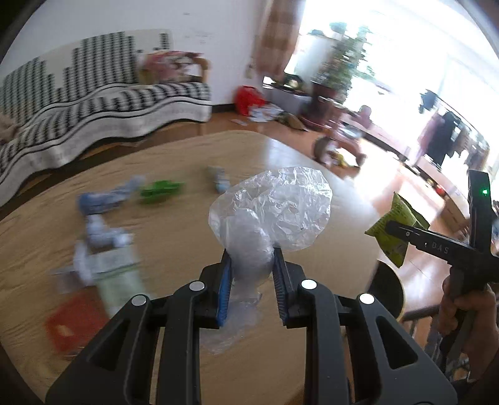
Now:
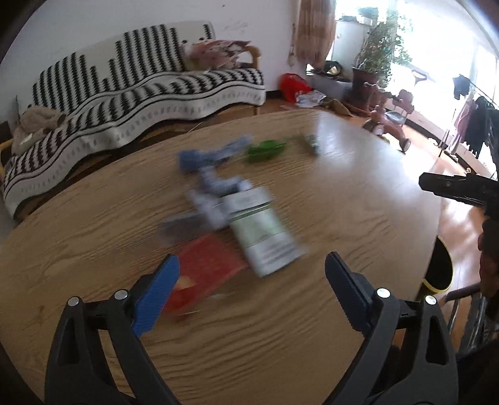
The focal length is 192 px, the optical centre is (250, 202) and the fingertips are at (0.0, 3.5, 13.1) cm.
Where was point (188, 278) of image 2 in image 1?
[68, 328]
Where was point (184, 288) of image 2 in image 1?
[67, 335]
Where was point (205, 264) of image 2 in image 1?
[78, 318]
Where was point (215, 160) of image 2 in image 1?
[109, 204]
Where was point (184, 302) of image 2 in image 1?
[67, 347]
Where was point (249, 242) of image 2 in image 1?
[109, 304]
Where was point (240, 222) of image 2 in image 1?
[105, 282]
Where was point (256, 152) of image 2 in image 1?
[149, 195]
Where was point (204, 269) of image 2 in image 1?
[78, 323]
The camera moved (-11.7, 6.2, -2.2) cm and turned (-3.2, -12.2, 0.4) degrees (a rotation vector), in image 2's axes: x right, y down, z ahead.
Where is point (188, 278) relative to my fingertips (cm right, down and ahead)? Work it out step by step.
Same point in image 1: (68, 328)
Lens distortion: too large to triangulate
Depth: about 17.3 cm
Right of the camera: about -6.2 cm
Down from the camera: about 7.6 cm
From the fingertips = (right, down, depth) - fingertips = (-6.2, 7.6, 17.3) - (0.0, 3.5, 13.1) = (-6.2, 4.1, 4.2) cm
Between the fingers? no
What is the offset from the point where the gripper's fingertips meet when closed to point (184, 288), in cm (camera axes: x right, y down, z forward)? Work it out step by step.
Same point in image 1: (67, 335)
Lens distortion: too large to triangulate
Depth: about 16.7 cm
Right of the camera: about -6.5 cm
Down from the camera: about 8.4 cm
From the fingertips = (right, down, depth) - fingertips = (-6.5, 8.4, 16.7) - (0.0, 3.5, 13.1) = (-6.5, 4.9, 3.6) cm
Between the fingers? no
